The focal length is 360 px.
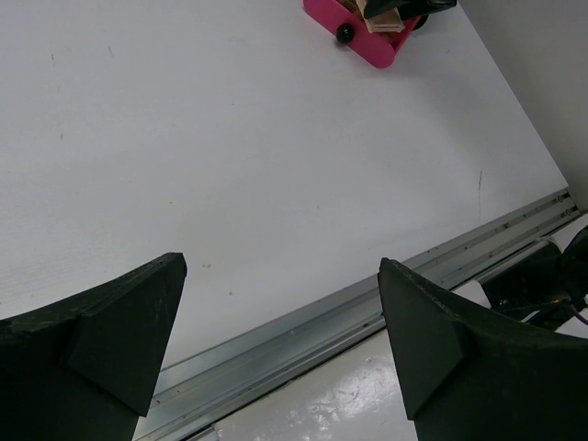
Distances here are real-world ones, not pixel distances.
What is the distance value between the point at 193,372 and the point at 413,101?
53.4cm

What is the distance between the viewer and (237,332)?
0.39 metres

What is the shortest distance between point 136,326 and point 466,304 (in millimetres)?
92

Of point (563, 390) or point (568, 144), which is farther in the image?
point (568, 144)

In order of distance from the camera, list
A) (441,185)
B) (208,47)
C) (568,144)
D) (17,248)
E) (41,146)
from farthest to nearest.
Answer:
(568,144)
(441,185)
(208,47)
(41,146)
(17,248)

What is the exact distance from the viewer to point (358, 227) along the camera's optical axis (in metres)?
0.49

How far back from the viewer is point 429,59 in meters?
0.67

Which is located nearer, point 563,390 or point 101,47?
point 563,390

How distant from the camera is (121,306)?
95 millimetres

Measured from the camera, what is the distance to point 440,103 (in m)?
0.64

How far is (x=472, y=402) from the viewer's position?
0.07 metres

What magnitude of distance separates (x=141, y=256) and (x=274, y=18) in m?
0.42

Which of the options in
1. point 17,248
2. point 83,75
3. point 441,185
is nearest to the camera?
point 17,248

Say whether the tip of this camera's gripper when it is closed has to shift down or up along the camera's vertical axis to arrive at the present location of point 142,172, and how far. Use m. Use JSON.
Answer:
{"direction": "up", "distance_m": 0.075}

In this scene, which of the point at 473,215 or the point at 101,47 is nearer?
the point at 101,47

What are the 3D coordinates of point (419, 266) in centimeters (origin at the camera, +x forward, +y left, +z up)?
(51.1, -17.8, -6.1)

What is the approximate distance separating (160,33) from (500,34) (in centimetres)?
69.8

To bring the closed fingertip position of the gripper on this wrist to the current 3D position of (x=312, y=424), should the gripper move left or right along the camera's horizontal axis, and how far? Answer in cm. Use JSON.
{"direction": "right", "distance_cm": 2.6}

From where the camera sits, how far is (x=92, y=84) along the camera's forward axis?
419 millimetres

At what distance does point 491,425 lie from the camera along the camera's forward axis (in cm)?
7.2

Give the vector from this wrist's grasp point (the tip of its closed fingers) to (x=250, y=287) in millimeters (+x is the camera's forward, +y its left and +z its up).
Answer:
(257, 43, -54)

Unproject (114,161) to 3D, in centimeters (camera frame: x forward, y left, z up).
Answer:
(39.8, 19.9, 7.0)

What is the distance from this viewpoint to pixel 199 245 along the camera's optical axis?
0.40 m

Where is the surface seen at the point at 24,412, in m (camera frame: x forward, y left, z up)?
(0.064, 0.048, -0.034)

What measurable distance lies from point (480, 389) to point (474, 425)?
0.01 metres

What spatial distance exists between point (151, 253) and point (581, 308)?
56.1 cm

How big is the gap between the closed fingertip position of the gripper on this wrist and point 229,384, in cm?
27.3
